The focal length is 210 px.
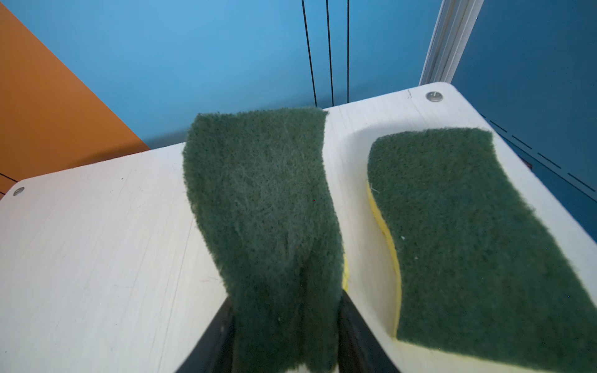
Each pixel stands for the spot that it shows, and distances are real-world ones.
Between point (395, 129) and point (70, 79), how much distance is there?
40.1 cm

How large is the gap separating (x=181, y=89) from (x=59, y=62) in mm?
136

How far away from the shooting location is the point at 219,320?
0.243 feet

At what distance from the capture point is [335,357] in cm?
7.5

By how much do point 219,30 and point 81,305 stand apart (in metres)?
0.321

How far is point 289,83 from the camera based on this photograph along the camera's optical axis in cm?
38.4

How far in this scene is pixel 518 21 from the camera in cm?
31.1

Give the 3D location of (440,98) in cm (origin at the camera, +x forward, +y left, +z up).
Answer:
(18.2, -12.9, 6.7)

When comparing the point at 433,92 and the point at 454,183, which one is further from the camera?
the point at 433,92

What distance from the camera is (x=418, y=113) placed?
178 mm

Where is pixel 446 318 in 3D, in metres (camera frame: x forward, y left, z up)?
(0.084, -0.062, -0.052)

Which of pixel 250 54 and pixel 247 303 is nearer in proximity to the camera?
pixel 247 303

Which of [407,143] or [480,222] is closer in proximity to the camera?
[480,222]

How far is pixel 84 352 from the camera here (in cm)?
13.1

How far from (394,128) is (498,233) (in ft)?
0.338

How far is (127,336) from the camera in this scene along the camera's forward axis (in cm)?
13.1

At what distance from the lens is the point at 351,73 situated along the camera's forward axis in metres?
0.410
